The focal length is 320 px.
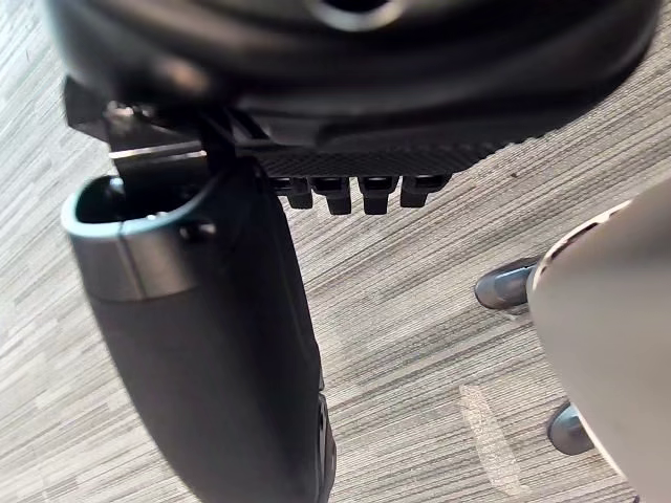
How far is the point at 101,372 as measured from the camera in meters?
0.848

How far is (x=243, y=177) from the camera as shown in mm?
62

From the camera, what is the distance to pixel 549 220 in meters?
0.498

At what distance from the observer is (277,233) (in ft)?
0.239

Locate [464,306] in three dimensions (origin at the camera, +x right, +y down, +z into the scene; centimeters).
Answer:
(20.6, 8.7, 53.9)

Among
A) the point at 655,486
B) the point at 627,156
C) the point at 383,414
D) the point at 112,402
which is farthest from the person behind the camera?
the point at 112,402

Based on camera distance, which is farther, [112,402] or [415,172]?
[112,402]

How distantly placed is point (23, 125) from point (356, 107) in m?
1.470

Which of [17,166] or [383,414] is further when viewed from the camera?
[17,166]

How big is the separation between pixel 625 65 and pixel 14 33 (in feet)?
5.706

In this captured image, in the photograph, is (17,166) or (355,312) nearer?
(355,312)

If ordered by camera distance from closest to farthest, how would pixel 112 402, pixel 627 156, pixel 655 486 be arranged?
pixel 655 486 < pixel 627 156 < pixel 112 402

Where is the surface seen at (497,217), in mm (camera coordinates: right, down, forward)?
(253, -62, 523)

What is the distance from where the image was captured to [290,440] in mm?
69

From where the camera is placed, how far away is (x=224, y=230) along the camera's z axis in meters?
0.053

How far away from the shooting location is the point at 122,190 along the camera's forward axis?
0.181ft

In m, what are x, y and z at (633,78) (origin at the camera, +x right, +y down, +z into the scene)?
(0.432, -0.264, 0.465)

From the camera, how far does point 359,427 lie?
0.604 metres

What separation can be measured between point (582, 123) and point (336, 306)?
19.86 inches

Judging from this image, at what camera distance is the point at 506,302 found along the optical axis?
0.498 metres

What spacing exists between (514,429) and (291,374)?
589 millimetres

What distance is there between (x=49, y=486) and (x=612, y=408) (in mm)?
1434
